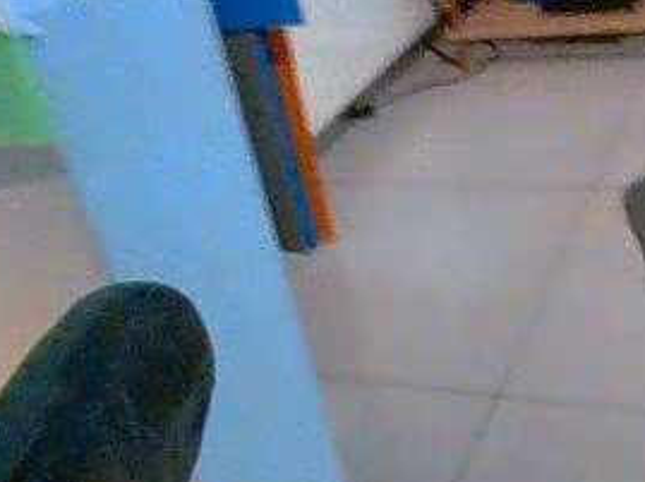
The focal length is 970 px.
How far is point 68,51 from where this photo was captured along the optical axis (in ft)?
1.414

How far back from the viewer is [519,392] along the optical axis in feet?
3.612

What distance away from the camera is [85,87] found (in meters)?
0.441

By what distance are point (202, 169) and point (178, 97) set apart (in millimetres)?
41

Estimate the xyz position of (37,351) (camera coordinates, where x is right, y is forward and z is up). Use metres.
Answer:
(-0.024, 0.085, -0.009)

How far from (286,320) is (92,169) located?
20.2 cm

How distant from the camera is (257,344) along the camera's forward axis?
579 millimetres

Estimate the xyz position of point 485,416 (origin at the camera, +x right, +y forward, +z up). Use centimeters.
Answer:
(18.4, 108.3, -19.8)

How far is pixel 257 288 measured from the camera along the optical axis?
1.896 ft

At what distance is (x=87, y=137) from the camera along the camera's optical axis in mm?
443

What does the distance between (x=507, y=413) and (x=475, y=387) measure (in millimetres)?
64

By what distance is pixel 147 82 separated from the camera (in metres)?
0.483

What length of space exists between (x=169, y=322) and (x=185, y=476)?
1.6 cm

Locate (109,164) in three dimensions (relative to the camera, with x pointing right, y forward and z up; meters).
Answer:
(-0.095, 0.457, 0.034)

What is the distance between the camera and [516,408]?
3.538ft

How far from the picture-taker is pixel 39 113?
0.419m

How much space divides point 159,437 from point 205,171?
0.449 metres
